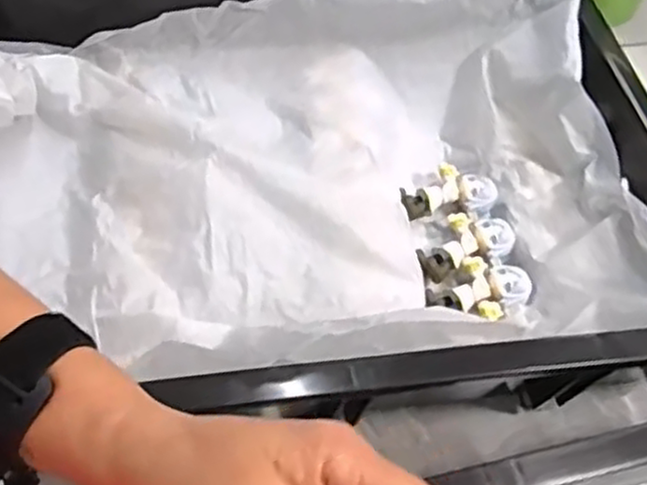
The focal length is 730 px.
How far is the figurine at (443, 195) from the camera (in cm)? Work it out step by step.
Endpoints: (401, 195), (497, 188)
True span ≈ 6.5 cm
Apparent span = √((497 - 401)² + (195 - 188)²) = 96 px
Depth = focal length × true span / apparent span = 730 × 6.5 / 96 = 49.4 cm
